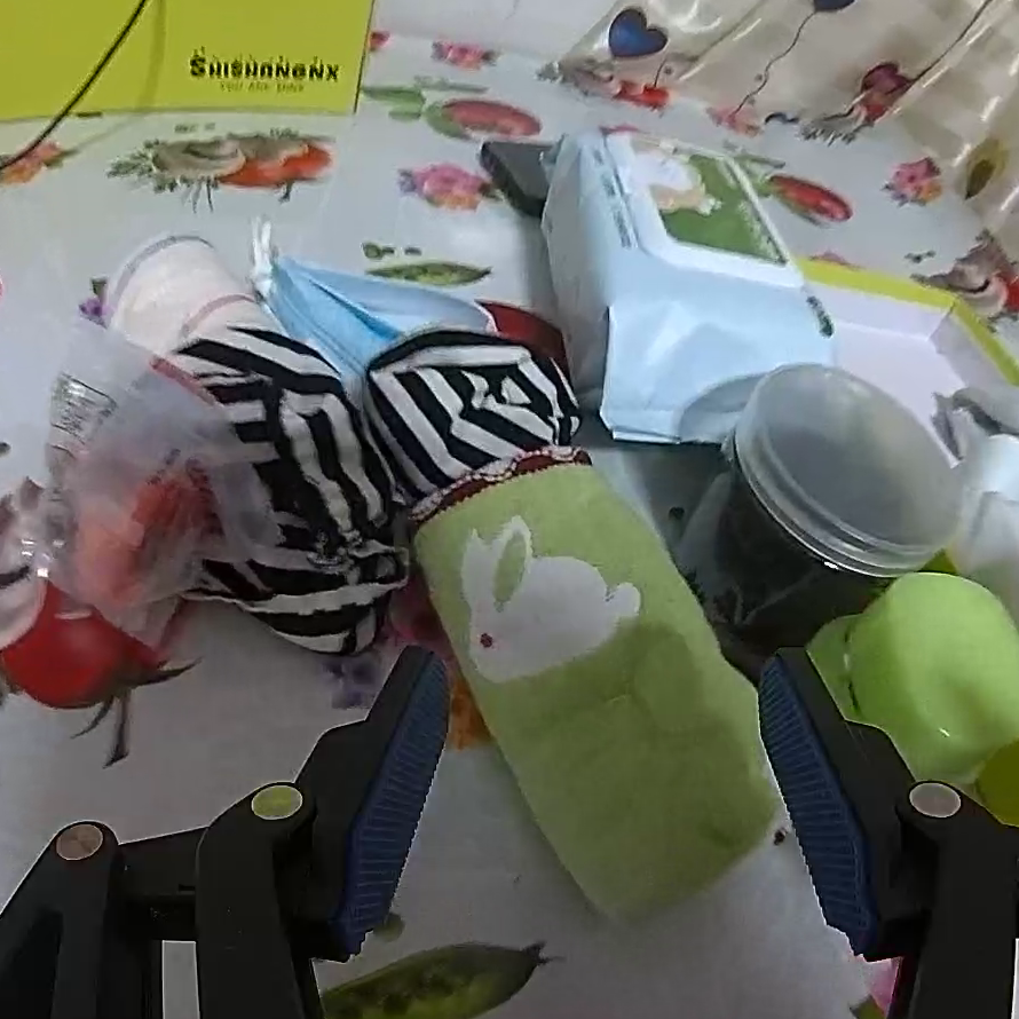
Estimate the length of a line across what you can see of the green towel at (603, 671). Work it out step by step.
True span ≈ 5.6 cm
Edges: (494, 738), (701, 613)
Span in the image = √((701 − 494)² + (738 − 613)²) = 242 px
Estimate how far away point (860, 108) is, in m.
0.558
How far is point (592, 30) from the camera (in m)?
0.500
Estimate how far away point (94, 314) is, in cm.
21.0
